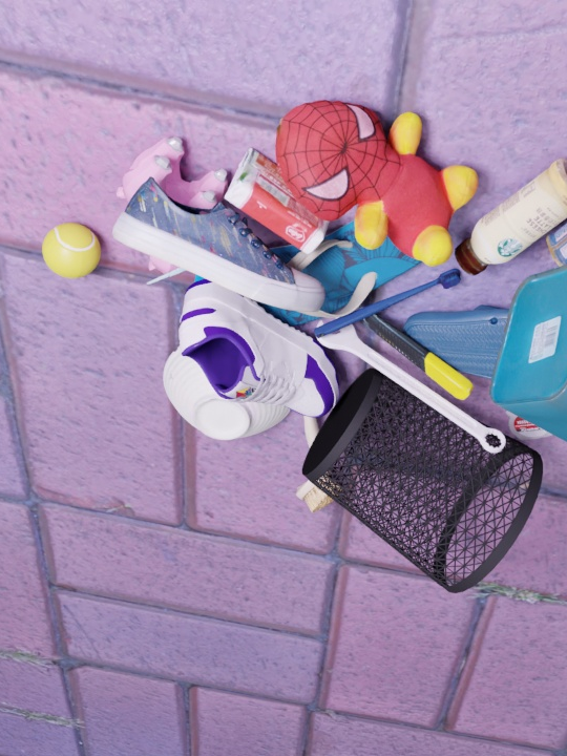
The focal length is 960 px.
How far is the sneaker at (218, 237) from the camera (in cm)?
102.5
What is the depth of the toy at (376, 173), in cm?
99.7
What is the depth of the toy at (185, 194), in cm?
108.7
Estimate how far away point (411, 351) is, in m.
1.16
